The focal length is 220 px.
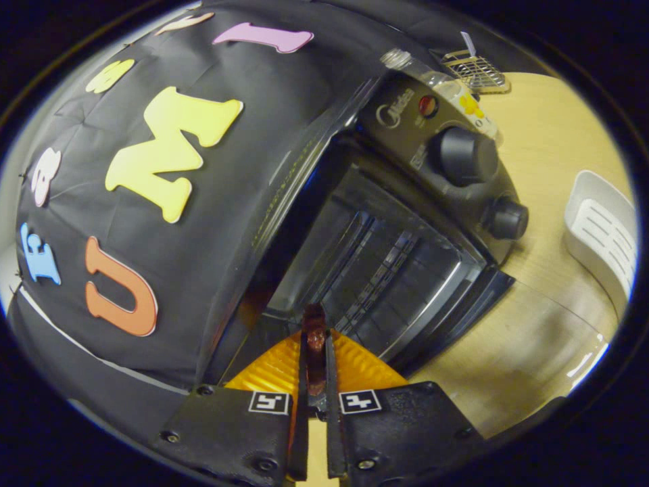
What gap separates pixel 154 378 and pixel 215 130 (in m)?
1.010

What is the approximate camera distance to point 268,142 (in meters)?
0.426

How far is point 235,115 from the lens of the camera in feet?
1.274

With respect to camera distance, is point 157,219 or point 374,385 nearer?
point 374,385

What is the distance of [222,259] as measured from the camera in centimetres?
47.1

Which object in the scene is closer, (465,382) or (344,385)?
(344,385)

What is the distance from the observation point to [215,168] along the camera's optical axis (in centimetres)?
41.7

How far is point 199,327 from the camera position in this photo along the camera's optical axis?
50.0cm

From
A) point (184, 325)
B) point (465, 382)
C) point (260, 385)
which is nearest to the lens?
point (260, 385)

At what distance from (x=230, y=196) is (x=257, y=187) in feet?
0.216

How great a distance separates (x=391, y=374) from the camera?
0.073 metres

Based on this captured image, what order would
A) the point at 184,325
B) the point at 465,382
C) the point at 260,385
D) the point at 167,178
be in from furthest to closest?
the point at 184,325 > the point at 167,178 > the point at 465,382 > the point at 260,385

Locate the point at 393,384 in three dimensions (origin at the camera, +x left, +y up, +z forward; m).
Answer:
(-0.028, -0.063, 0.066)

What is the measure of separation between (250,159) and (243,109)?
0.147 m

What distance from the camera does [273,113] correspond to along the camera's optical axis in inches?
15.95

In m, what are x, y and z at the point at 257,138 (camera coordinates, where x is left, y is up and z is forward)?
(0.145, 0.267, 0.418)

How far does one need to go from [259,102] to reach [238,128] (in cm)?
8.9

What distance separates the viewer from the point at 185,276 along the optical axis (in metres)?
0.455

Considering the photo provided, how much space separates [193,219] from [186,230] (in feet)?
0.109

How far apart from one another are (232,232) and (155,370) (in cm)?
72.5

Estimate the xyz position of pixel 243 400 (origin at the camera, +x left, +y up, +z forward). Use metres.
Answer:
(0.025, -0.057, 0.048)

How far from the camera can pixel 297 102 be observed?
1.337ft
